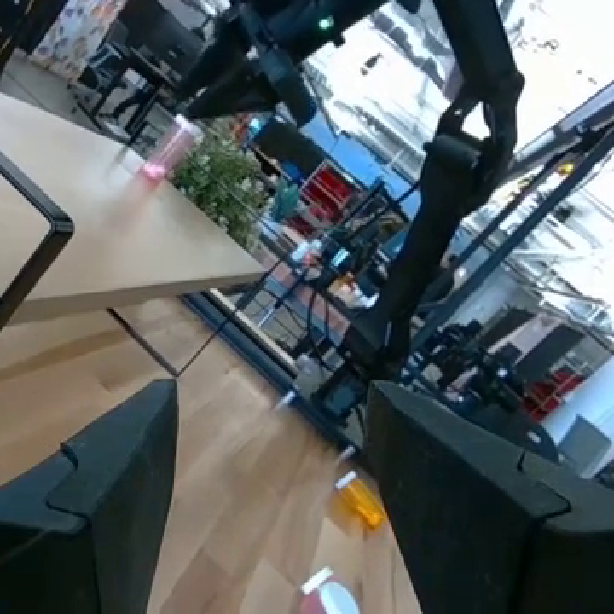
Fingertips to the pink bottle at 181,137, what's the distance (cm)? Roughly is fine.
42 cm.

